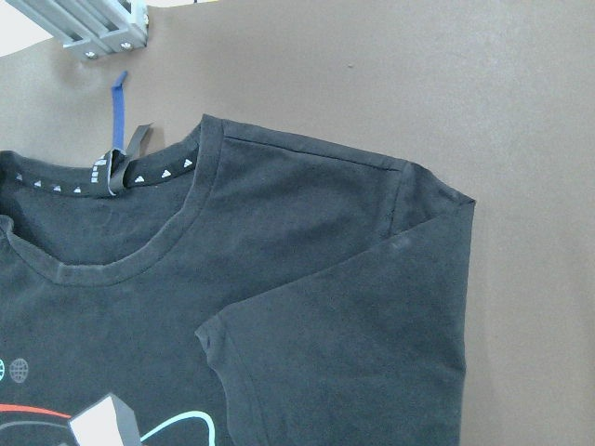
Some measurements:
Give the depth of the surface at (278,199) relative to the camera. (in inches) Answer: 11
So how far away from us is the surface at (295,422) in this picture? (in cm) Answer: 24
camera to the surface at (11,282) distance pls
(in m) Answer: 0.33
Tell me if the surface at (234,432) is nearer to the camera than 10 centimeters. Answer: no
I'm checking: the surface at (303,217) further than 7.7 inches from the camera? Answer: yes
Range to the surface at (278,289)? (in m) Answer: 0.27
